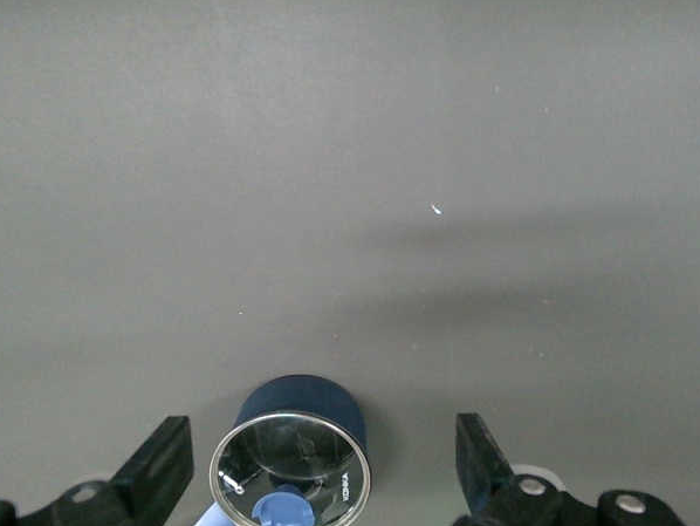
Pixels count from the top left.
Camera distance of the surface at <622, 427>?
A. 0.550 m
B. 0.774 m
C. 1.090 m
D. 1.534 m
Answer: A.
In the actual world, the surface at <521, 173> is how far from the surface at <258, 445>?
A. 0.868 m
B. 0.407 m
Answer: B.
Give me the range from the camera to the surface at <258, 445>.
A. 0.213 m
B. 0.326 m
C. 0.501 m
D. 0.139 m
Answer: C.
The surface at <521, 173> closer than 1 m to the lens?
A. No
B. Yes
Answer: B.
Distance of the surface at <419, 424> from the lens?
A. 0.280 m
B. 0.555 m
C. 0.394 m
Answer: B.
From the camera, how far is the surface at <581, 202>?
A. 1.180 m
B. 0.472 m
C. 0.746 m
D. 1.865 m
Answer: B.
